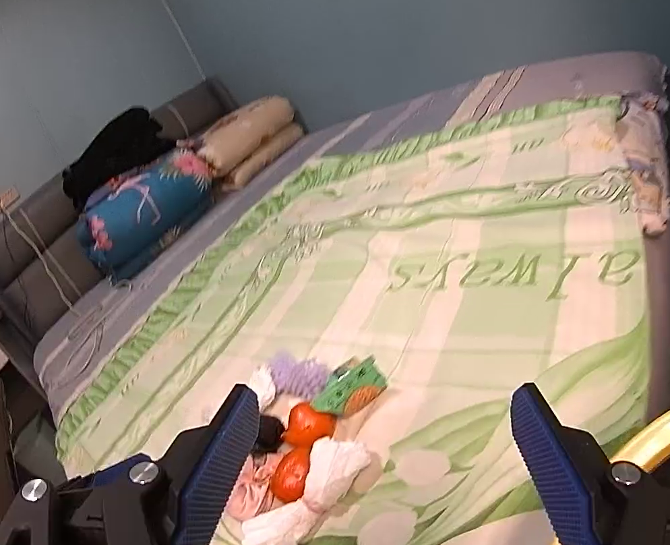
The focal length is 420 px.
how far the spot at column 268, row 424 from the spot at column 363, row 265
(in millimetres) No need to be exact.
approx. 333 mm
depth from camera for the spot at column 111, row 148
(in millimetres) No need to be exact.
approx. 1588 mm
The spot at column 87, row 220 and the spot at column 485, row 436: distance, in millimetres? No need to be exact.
approx. 1684 mm
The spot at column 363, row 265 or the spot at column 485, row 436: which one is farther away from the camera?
the spot at column 363, row 265
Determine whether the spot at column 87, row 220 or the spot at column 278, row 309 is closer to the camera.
the spot at column 278, row 309
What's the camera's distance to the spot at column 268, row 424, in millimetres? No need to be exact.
approx. 408 mm
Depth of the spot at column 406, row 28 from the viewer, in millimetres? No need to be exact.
approx. 1546 mm
